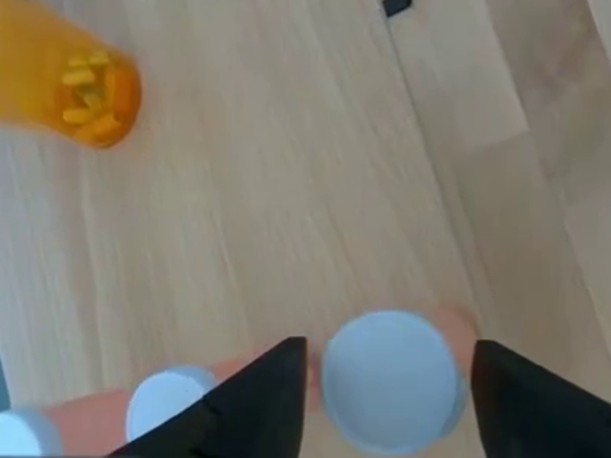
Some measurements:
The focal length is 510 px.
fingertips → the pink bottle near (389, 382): 1.6 cm
